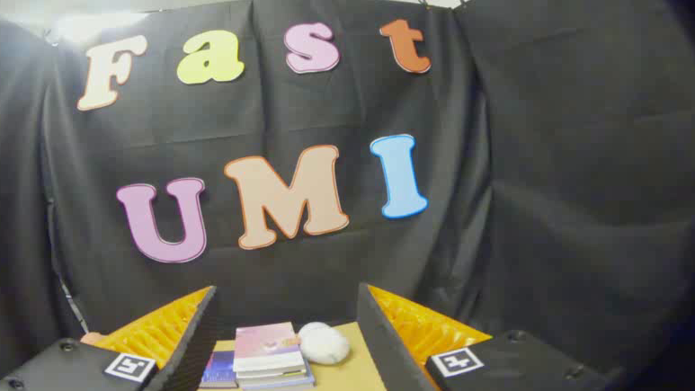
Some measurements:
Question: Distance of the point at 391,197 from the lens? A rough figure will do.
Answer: About 41 inches.

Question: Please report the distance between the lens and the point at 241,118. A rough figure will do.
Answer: Approximately 35 inches.

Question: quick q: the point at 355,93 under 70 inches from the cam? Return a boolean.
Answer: True

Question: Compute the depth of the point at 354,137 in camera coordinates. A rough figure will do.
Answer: The depth is 39 inches.

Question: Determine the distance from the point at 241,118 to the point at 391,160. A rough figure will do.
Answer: Roughly 21 inches.

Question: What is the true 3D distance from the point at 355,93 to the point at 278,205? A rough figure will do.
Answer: They're about 21 inches apart.

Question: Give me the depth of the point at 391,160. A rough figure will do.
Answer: 41 inches from the camera.

